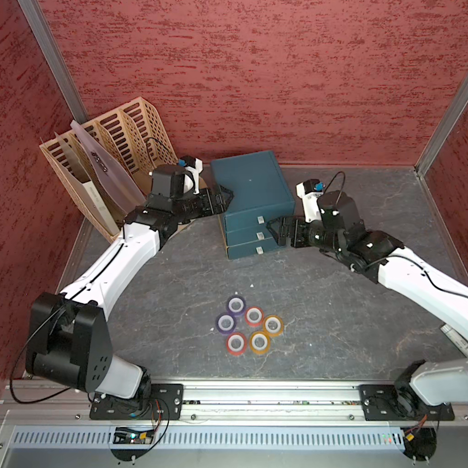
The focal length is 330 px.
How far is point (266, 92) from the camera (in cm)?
103.3
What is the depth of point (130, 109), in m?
1.044
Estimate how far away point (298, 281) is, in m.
0.949
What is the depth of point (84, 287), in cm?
46.4
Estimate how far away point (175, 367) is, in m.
0.807
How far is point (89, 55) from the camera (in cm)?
94.4
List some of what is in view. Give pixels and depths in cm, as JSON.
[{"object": "white beige paper folder", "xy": [83, 176], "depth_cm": 79.4}]
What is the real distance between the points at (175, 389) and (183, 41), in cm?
88.1
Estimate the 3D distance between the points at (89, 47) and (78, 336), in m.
0.809
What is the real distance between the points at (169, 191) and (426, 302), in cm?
48.1
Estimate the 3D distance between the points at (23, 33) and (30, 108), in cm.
18.1
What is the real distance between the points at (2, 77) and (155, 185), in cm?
47.3
